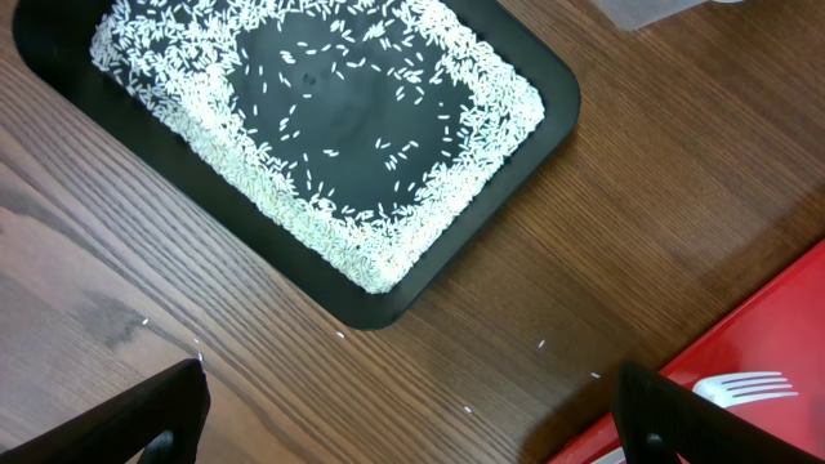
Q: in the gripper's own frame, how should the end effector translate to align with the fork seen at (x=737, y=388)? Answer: right by 21.6 cm and down by 14.1 cm
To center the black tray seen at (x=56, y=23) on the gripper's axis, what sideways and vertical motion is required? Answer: left by 20.8 cm and up by 7.5 cm
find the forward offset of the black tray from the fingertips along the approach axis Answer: about 20.0 cm
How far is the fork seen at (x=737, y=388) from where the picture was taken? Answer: about 27.4 cm
